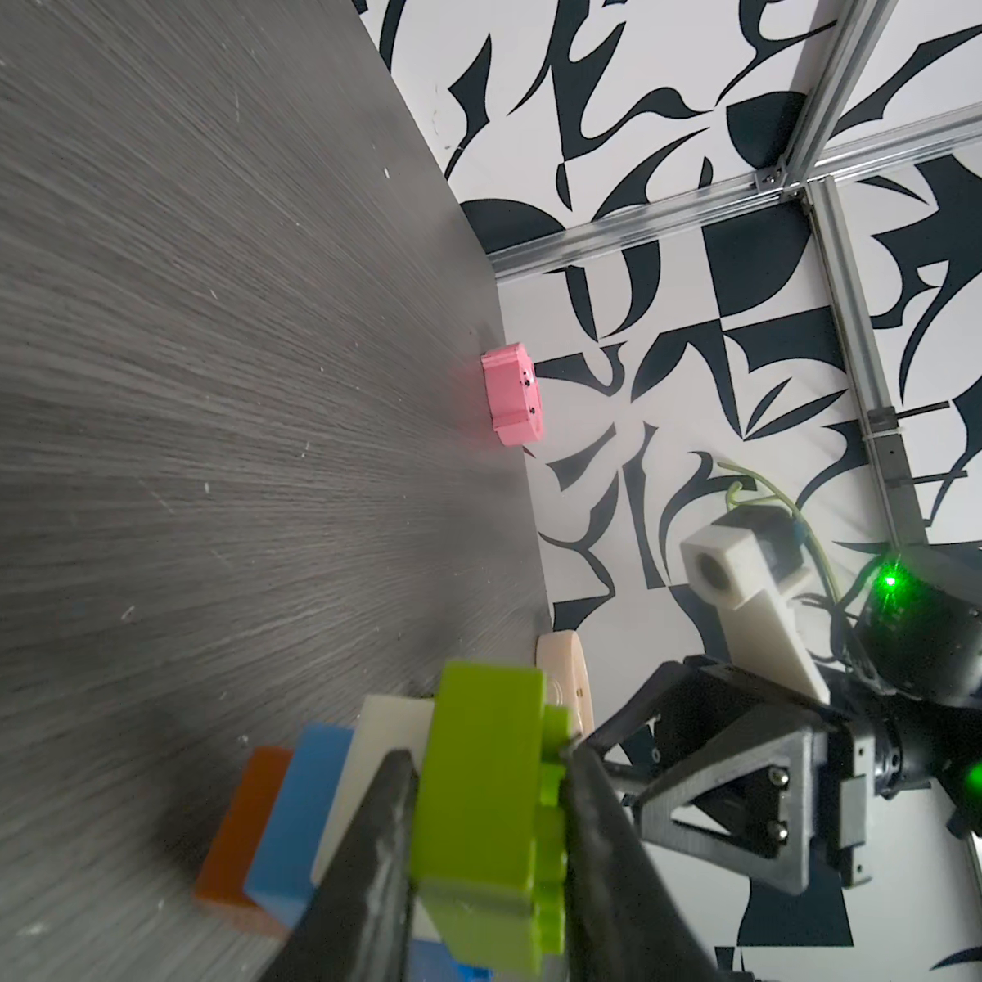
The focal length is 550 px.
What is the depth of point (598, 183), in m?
0.699
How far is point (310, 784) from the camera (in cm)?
11.6
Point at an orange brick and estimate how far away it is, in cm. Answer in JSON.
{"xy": [238, 836], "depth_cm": 13.2}
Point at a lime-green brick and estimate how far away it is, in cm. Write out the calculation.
Location: (489, 857)
Opposite edges: (416, 814), (562, 820)
Apparent span = √((562 − 416)² + (820 − 814)²) = 146 px
Real span ≈ 2.1 cm
Distance = focal length × real span ÷ apparent span = 550 × 2.1 ÷ 146 = 7.9 cm
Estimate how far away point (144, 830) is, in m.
0.127
